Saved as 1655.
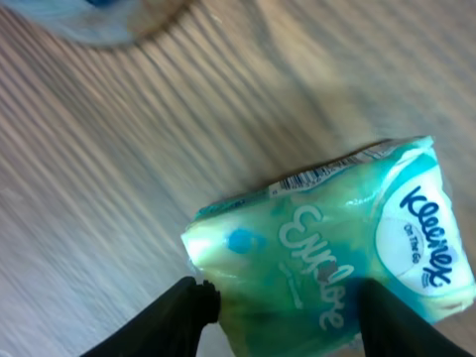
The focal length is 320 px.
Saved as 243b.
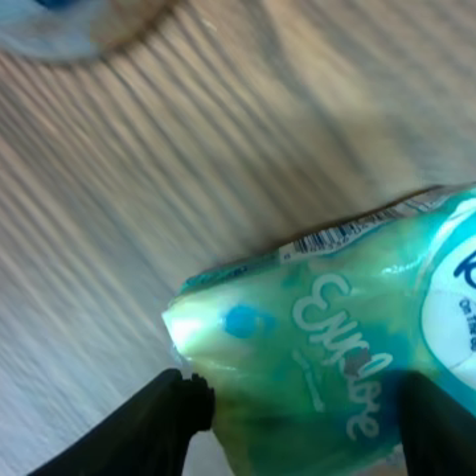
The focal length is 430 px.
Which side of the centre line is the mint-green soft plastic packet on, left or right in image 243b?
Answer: right
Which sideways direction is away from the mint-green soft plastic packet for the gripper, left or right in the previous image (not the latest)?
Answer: left
